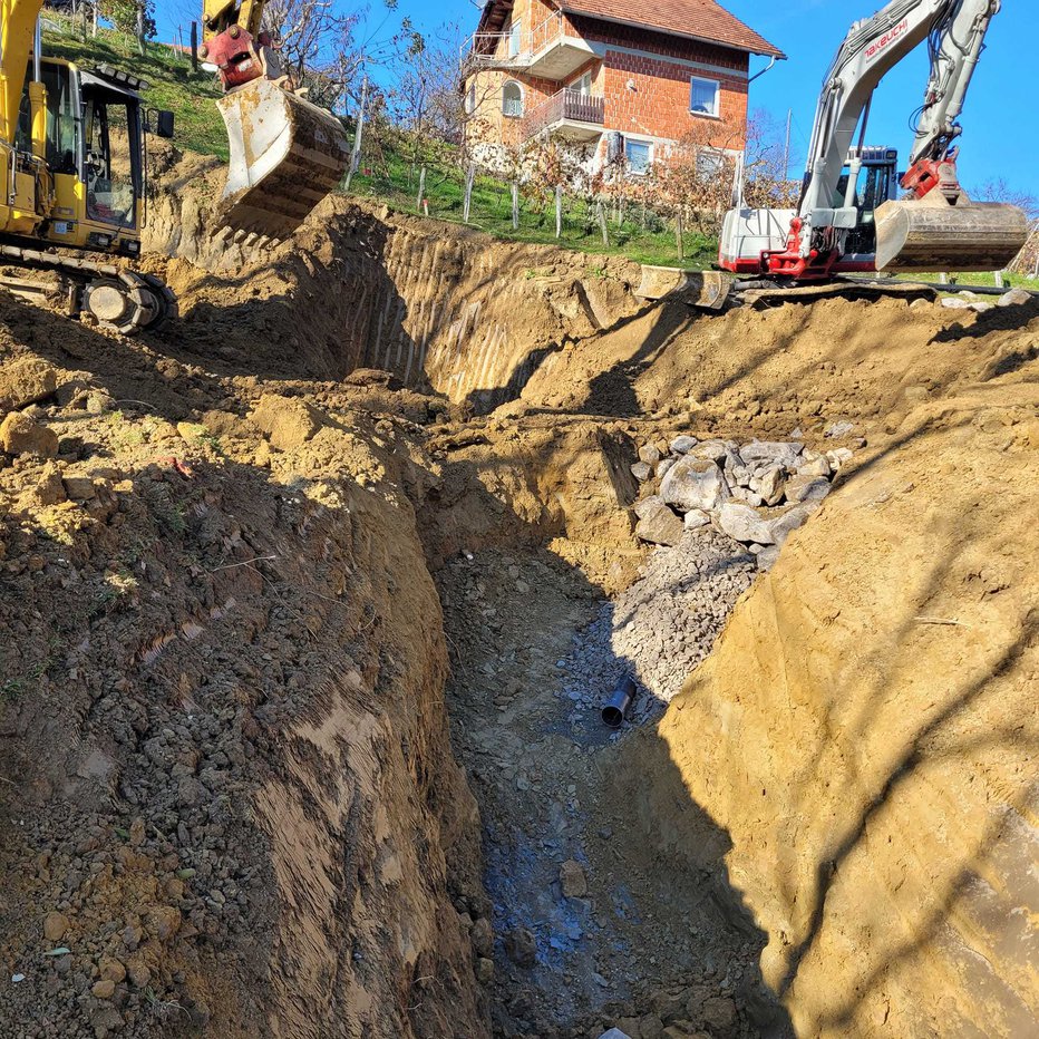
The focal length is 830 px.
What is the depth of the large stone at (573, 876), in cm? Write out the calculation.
Edges: (573, 859), (573, 898)
Real size ≈ 26.9 cm
Apparent size = 898 - 859 = 39 px
Distance from the camera = focal length * real size / apparent size = 830 * 26.9 / 39 = 572.5 cm
